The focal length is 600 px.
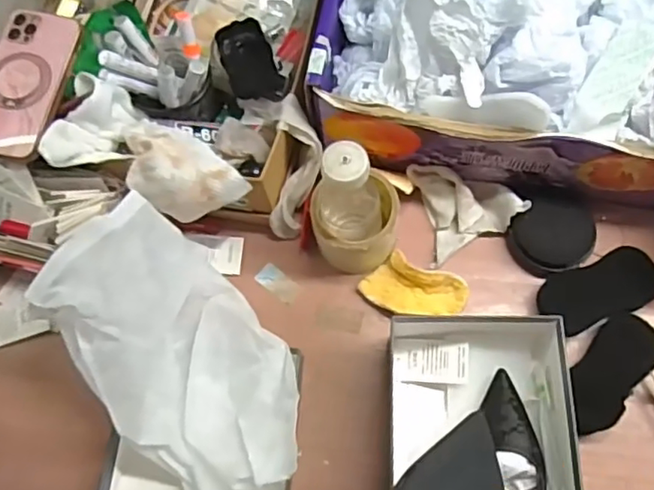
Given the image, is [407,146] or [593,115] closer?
[593,115]

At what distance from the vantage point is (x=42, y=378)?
625 millimetres

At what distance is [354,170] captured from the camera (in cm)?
48.9

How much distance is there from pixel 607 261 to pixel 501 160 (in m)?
0.158

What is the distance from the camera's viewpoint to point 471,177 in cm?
64.3

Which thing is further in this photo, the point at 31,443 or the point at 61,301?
the point at 31,443

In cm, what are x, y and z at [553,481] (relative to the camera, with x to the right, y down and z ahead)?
(20.4, 21.1, 52.5)

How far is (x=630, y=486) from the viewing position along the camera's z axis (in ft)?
1.827

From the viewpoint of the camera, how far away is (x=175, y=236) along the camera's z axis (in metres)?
0.562

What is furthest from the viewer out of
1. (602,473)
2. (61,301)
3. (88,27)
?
(88,27)

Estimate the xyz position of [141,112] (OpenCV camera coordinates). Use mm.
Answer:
(-184, -136, 631)

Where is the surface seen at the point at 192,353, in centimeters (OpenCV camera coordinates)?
(-12.2, 10.0, 58.7)

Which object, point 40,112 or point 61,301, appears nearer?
point 61,301

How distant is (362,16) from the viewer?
1.980ft

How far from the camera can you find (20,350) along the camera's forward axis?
25.42 inches

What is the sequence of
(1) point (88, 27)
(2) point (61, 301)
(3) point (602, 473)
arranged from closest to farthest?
(2) point (61, 301) → (3) point (602, 473) → (1) point (88, 27)

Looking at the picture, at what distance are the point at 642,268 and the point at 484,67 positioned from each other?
266 millimetres

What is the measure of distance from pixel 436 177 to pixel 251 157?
19.5cm

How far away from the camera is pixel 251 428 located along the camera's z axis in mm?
561

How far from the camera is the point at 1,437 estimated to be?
0.619 m

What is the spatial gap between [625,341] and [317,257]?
1.095 feet

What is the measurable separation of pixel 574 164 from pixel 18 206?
0.552 metres

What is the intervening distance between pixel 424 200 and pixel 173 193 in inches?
10.28
